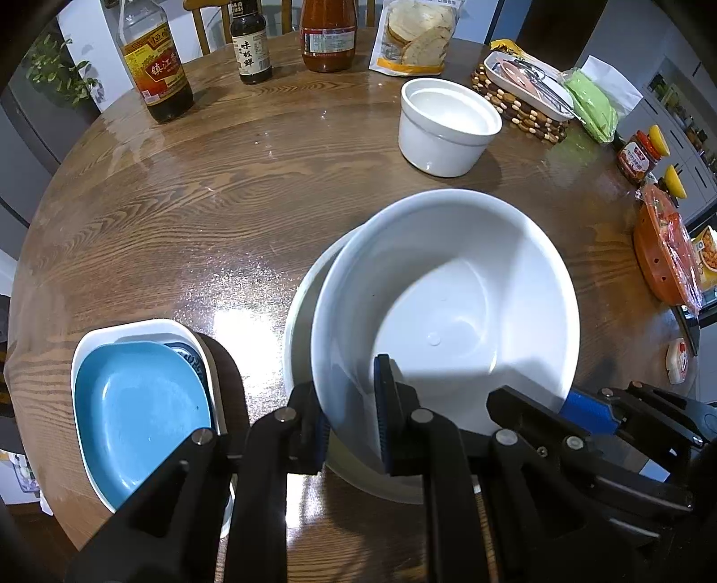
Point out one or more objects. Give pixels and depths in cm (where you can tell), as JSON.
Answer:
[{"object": "large white bowl", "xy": [448, 305], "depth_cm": 13.4}, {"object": "blue plate", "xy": [135, 404]}, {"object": "small white ramekin", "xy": [448, 126], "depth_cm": 15.7}]

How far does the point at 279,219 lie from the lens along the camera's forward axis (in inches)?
7.70

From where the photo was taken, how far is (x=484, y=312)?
0.443 ft

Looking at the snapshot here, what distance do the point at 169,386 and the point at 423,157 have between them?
0.251m

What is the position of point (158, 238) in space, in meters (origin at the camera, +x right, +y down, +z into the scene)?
(-0.172, -0.047, 0.185)

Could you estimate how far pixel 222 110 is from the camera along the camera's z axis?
0.244 m

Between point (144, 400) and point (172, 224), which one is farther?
point (172, 224)

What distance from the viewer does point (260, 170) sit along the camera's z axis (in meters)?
0.211

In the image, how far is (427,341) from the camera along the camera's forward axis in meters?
0.133

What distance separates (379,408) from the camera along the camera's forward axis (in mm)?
87

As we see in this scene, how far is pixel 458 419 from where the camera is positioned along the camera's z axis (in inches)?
4.85

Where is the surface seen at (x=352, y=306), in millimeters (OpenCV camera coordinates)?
(-3, 5, 109)

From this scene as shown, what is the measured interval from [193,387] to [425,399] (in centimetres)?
13.0

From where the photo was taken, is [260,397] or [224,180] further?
[224,180]

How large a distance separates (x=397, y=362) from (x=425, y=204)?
0.245 feet

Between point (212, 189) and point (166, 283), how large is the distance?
90 millimetres

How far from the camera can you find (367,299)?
0.387 ft

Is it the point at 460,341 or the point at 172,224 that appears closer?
the point at 460,341
